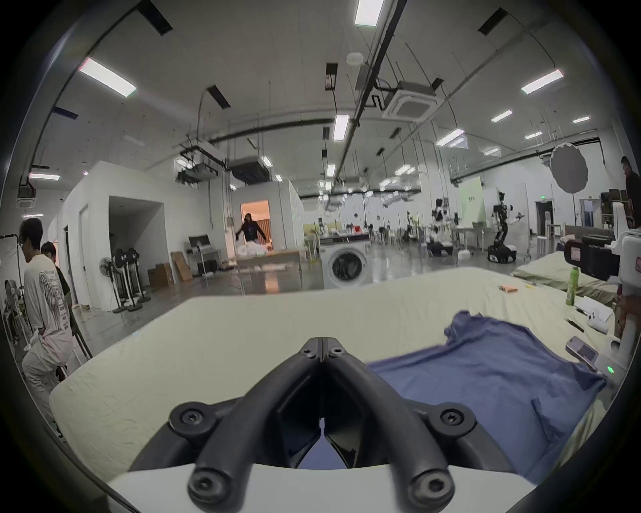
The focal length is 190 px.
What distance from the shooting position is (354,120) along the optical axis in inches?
149.07

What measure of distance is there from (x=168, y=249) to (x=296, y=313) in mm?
5322

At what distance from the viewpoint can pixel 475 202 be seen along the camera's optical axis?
3.962 metres

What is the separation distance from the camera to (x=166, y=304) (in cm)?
253.5

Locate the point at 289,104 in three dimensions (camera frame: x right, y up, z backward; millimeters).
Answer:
(-996, 4784, -4631)

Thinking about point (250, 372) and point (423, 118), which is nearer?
point (250, 372)

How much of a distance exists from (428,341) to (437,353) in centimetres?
8.0

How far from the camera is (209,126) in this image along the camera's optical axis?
4.737 meters

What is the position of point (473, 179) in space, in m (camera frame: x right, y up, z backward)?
(4.229, 2.143, -3.830)

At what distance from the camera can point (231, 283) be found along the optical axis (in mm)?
3844

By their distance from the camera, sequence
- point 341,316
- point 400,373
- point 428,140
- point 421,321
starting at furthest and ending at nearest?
point 428,140 → point 341,316 → point 421,321 → point 400,373

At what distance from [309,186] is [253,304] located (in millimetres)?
8303

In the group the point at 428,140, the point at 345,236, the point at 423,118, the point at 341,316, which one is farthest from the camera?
the point at 428,140

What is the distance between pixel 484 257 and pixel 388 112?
12.995 feet

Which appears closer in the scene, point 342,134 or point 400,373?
point 400,373

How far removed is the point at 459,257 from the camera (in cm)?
367.5

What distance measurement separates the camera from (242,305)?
90.3cm

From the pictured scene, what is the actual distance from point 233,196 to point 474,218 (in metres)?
8.180

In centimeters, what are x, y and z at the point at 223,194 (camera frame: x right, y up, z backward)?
(-347.2, 223.3, -594.3)

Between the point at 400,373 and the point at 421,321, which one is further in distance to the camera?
the point at 421,321

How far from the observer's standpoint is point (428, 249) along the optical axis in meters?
4.609

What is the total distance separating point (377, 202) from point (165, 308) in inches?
318.51

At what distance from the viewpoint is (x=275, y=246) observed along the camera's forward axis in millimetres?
6900
